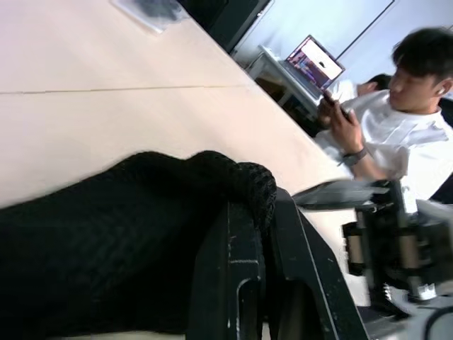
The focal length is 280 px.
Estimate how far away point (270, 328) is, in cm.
6.4
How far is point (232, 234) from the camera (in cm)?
6.5
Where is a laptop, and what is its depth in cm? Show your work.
Location: (310, 64)
Edges: (295, 49), (330, 84)
Apparent size = sqrt((330 - 295)^2 + (84 - 49)^2) = 49 px
True size ≈ 29.3 cm
Distance = focal length * true size / apparent size = 280 * 29.3 / 49 = 167.4 cm
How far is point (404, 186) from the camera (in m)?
0.164
